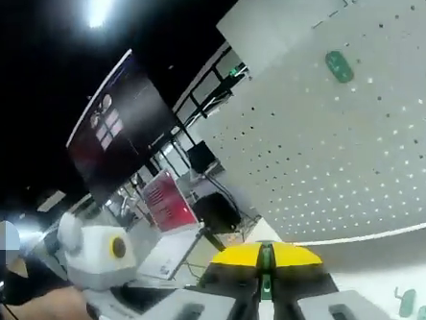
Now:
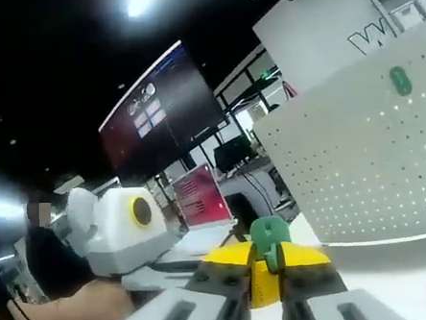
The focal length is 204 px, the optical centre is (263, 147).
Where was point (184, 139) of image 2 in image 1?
[143, 148]
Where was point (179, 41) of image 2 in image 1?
[130, 50]
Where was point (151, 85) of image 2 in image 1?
[107, 96]
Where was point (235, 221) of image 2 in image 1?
[201, 224]
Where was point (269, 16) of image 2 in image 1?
[232, 13]
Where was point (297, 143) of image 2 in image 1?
[241, 144]
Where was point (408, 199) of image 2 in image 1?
[366, 196]
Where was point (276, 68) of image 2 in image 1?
[243, 65]
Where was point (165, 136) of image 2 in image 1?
[125, 146]
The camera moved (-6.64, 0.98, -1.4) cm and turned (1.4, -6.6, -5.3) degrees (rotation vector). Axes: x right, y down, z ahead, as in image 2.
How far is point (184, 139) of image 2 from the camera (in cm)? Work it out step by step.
Match in image 1: (143, 148)
Lens distortion: too large to triangulate
Estimated depth ≈ 65.5 cm
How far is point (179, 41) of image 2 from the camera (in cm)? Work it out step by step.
Match in image 1: (130, 50)
Lens distortion: too large to triangulate
Estimated depth ≈ 59.8 cm
